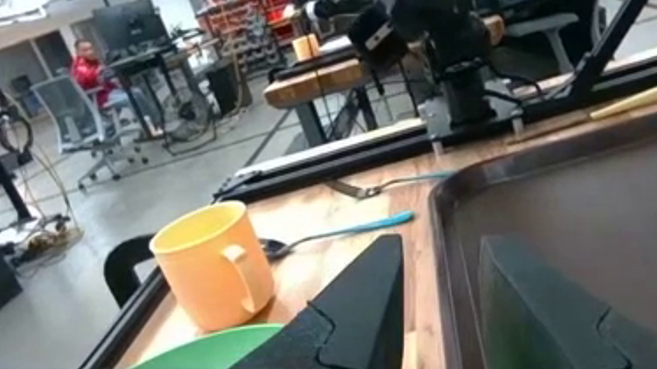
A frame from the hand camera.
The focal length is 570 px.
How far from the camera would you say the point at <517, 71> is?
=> around 186.1 centimeters
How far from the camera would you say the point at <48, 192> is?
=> around 521.8 centimeters
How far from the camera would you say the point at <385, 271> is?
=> around 8.8 centimeters
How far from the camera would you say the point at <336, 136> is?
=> around 201.6 centimeters
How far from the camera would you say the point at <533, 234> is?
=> around 47.1 centimeters
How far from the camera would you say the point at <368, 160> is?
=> around 78.1 centimeters
